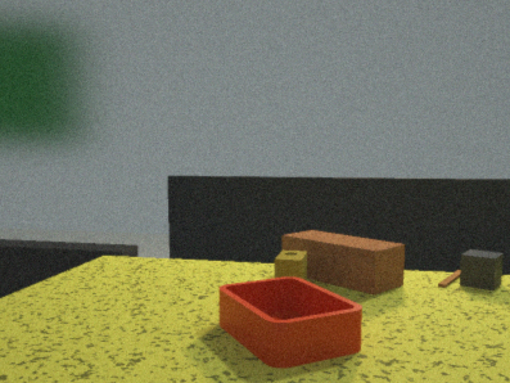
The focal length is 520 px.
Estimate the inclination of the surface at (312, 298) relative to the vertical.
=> 0 degrees
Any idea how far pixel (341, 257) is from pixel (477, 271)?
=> 20.1 cm
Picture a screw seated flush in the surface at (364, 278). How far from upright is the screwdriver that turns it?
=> 90 degrees
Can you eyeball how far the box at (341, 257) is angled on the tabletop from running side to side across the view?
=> 47 degrees
